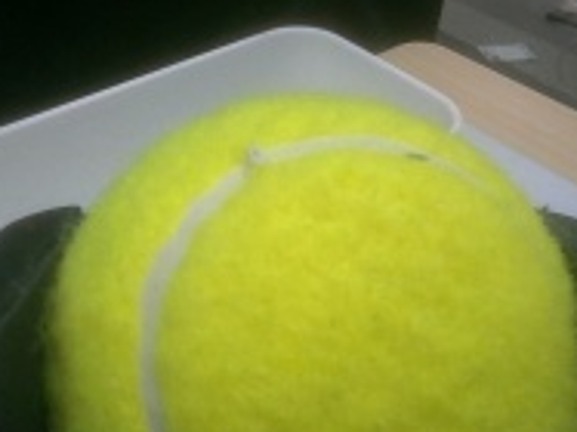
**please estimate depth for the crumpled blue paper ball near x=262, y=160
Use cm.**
Crumpled blue paper ball not found.

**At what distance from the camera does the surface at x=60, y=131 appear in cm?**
23.6 cm.

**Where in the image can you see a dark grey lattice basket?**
Not visible.

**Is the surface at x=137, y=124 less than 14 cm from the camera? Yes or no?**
No.

